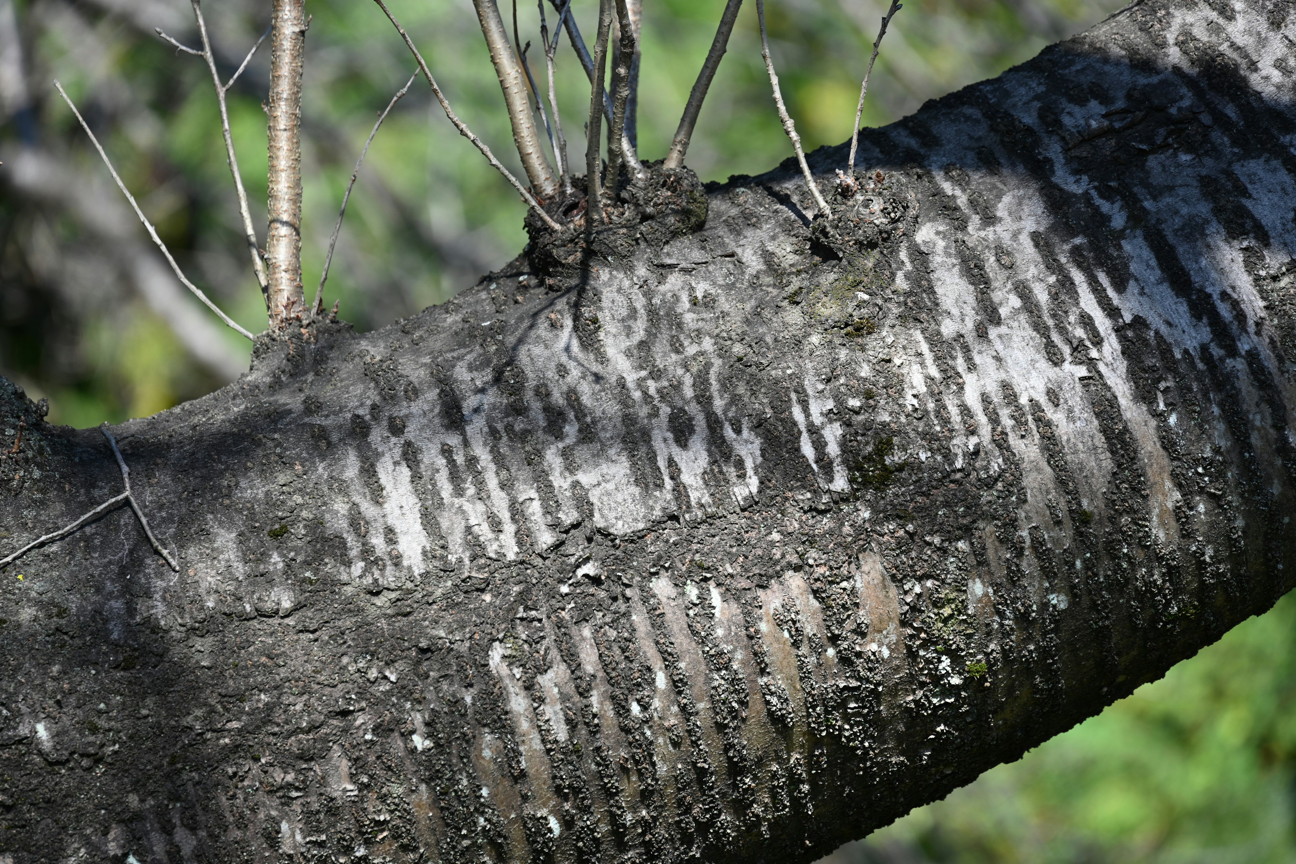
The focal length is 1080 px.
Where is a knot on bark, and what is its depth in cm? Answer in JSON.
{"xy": [621, 223], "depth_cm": 56.8}
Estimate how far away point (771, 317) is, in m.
0.530
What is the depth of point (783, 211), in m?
0.573
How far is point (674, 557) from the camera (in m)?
0.500
